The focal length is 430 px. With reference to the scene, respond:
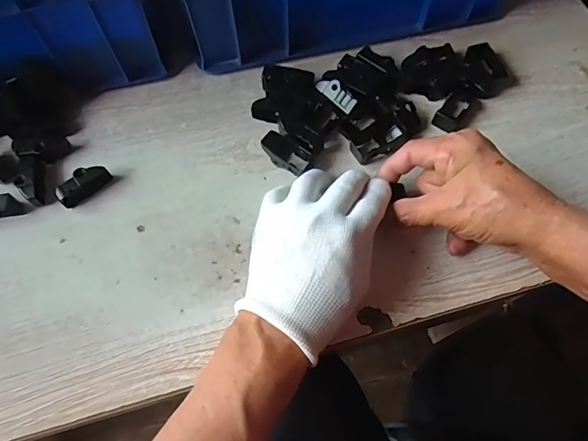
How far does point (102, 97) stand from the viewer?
425 mm

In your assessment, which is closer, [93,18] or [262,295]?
[262,295]

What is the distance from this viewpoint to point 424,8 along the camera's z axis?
17.00 inches

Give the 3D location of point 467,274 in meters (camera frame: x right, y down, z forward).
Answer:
(0.142, 0.044, 0.354)

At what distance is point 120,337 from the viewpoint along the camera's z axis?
33.6 cm

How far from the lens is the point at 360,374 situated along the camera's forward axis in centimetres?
104.4

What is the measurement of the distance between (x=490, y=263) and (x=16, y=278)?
391 mm

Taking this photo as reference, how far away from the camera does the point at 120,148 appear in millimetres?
403

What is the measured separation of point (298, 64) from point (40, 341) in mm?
337

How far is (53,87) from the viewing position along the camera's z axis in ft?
1.300

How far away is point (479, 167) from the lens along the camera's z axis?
12.15 inches

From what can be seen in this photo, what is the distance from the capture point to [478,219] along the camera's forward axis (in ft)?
0.987

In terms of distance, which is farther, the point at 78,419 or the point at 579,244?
the point at 78,419

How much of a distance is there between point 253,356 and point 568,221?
22.2cm

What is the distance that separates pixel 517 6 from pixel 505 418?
0.549m

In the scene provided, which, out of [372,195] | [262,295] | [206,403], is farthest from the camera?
[372,195]

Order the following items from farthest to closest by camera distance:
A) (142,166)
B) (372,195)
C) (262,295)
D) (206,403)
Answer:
(142,166)
(372,195)
(262,295)
(206,403)

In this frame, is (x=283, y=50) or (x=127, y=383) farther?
(x=283, y=50)

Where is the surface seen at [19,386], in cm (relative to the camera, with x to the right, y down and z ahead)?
(-20.5, 12.4, 32.1)

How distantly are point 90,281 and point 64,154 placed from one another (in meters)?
0.132

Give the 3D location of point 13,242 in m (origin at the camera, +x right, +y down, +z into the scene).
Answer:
(-0.238, 0.019, 0.366)

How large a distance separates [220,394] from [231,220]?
0.153 m

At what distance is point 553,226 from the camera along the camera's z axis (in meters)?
0.281
